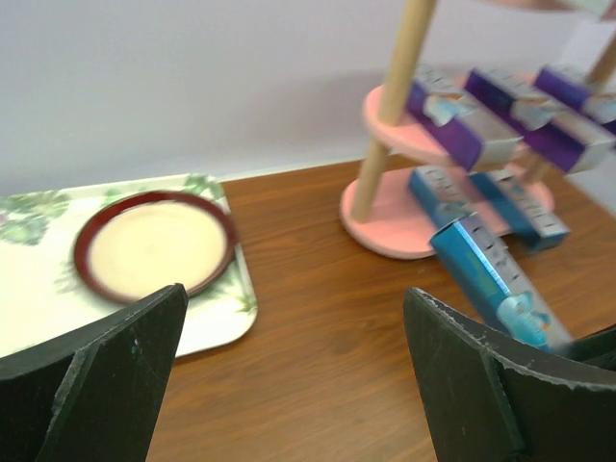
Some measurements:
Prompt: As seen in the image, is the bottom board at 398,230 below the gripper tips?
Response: No.

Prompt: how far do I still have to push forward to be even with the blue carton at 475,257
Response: Around 13.7 centimeters forward.

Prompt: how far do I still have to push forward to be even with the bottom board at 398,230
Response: Around 29.6 centimeters forward.

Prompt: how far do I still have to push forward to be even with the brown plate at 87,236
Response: Around 24.3 centimeters forward.

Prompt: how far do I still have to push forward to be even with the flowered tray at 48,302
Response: Around 15.2 centimeters forward.

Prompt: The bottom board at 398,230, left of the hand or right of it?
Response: Looks like right.

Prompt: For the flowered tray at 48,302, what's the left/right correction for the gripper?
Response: 30.3 centimeters left, approximately.

